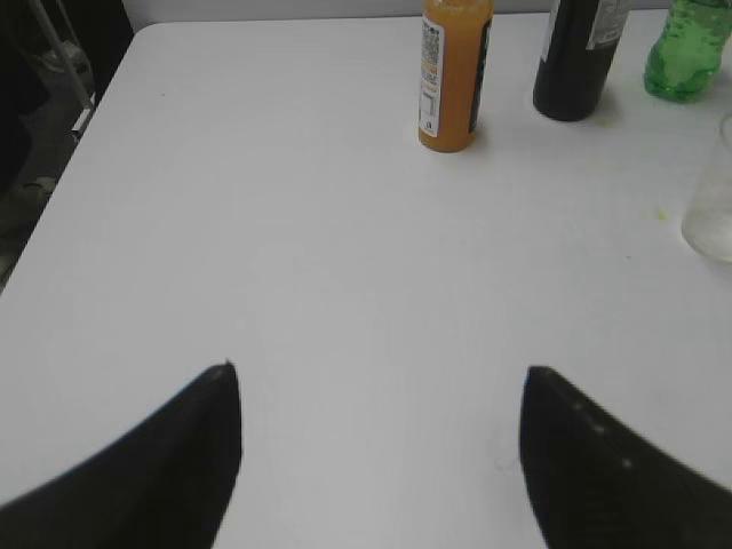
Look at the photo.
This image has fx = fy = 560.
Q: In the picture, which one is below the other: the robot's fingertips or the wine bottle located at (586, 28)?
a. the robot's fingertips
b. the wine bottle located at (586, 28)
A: a
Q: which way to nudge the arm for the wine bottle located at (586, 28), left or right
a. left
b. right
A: b
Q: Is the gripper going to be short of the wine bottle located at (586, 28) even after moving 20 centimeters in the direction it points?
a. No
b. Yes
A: b
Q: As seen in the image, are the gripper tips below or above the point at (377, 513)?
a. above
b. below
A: a
